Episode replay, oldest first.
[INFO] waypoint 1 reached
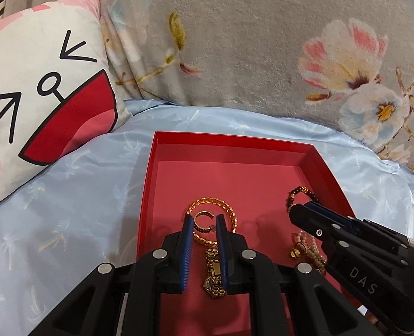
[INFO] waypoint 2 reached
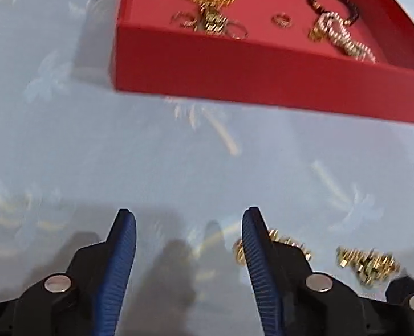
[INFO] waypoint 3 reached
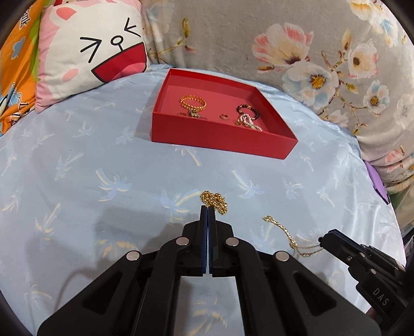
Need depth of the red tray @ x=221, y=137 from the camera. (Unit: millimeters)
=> 228 millimeters.
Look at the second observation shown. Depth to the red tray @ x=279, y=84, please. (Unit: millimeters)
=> 200 millimeters.
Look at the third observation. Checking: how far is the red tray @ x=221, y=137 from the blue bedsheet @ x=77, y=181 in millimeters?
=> 201 millimeters.
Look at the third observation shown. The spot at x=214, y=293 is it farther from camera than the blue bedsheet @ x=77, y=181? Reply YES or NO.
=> NO.
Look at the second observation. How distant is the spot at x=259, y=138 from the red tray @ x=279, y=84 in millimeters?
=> 35 millimeters.
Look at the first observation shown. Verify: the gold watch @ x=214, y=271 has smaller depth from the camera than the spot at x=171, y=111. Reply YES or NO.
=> YES.
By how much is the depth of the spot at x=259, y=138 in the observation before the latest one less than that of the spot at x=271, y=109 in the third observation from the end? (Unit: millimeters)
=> 149 millimeters.
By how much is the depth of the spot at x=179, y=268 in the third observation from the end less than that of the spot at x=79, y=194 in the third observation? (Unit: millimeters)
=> 67 millimeters.
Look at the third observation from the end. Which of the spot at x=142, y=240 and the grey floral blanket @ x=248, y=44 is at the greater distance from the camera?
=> The grey floral blanket @ x=248, y=44.
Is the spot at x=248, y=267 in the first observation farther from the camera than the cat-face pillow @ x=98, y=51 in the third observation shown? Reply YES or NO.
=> NO.
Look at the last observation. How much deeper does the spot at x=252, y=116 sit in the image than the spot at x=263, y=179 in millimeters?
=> 136 millimeters.
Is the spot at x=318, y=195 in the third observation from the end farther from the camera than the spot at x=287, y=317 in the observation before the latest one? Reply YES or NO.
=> YES.
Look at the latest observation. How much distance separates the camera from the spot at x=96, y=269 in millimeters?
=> 95 millimeters.
